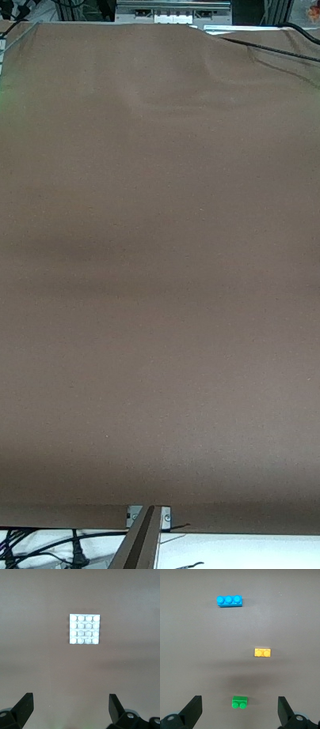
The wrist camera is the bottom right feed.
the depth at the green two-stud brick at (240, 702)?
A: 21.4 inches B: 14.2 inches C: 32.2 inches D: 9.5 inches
A
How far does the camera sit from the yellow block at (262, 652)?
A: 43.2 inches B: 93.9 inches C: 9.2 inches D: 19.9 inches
D
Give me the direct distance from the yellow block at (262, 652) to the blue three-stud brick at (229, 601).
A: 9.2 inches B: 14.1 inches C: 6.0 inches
A
